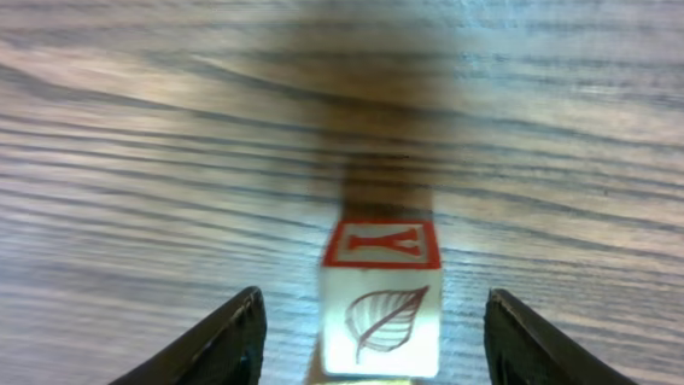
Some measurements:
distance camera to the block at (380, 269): 9 centimetres
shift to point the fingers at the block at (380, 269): 0 centimetres to the right / 1 centimetre up
